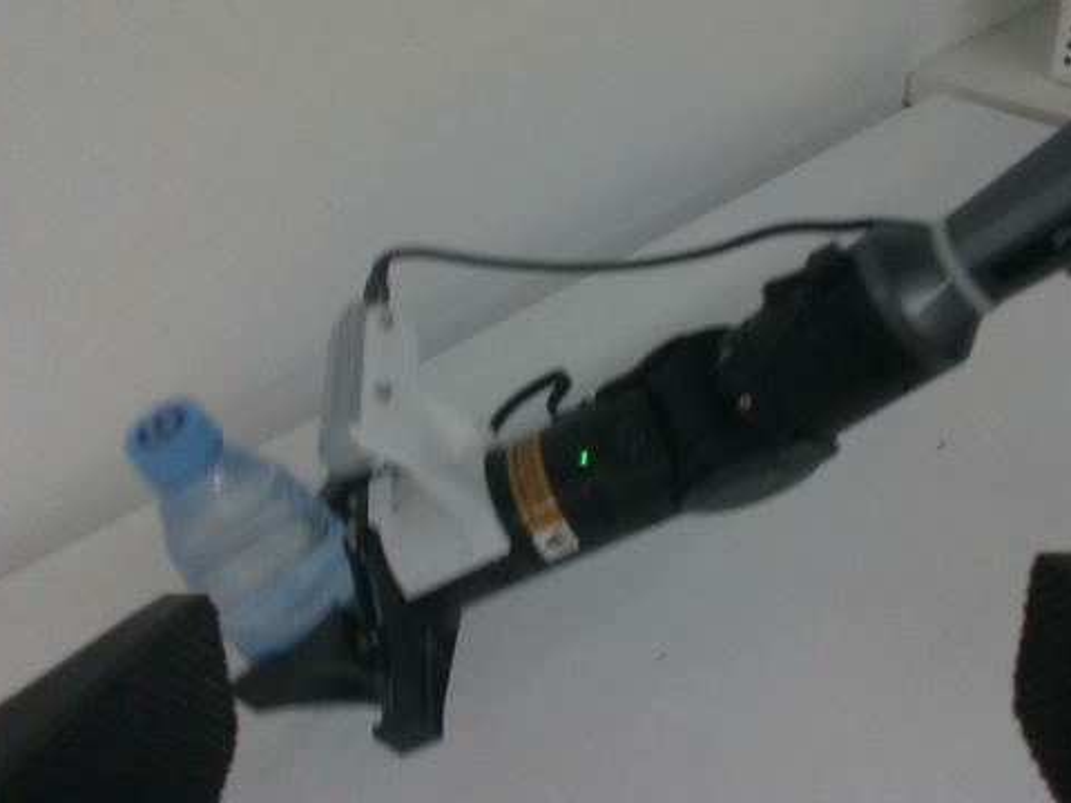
Q: Length of the bottle (longest side)? (in m)
A: About 0.103 m
